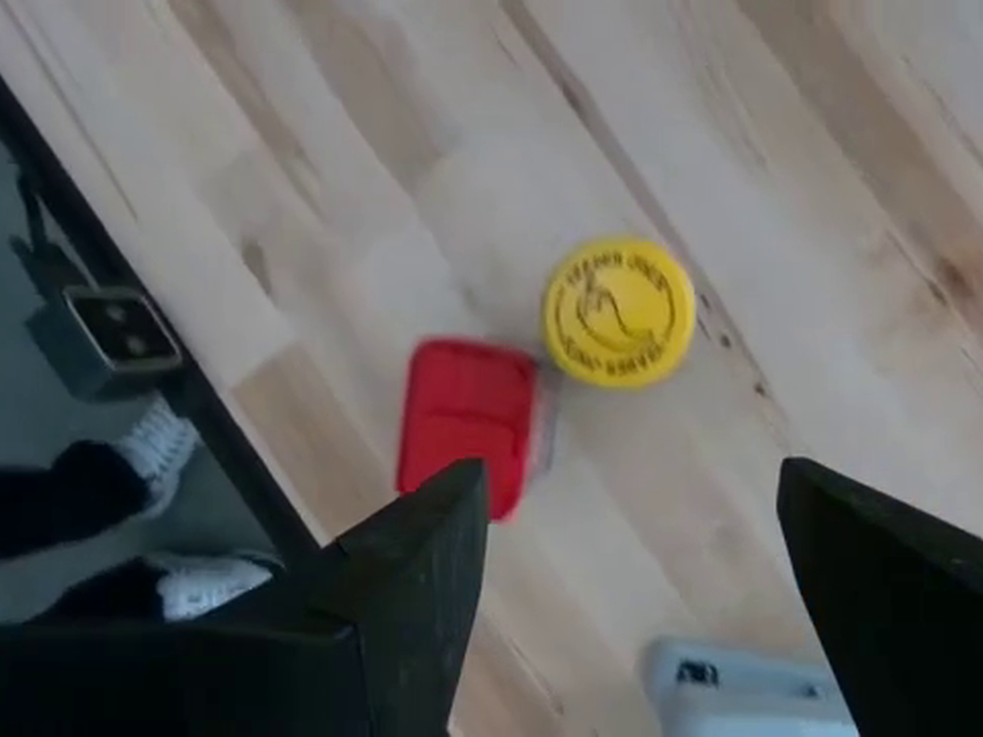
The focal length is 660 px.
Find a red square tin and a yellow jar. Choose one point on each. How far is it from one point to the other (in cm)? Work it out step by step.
Red square tin: at (465, 426), depth: about 24.2 cm
Yellow jar: at (621, 310), depth: about 20.6 cm
Offset across the image: about 6.7 cm
Depth offset = 24.2 - 20.6 = 3.6 cm
Straight-line distance = sqrt(offset across the image^2 + depth offset^2) = sqrt(6.7^2 + 3.6^2) = 7.6 cm
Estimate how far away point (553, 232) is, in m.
0.316
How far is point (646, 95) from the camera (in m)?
0.307
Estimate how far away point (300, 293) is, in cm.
33.3
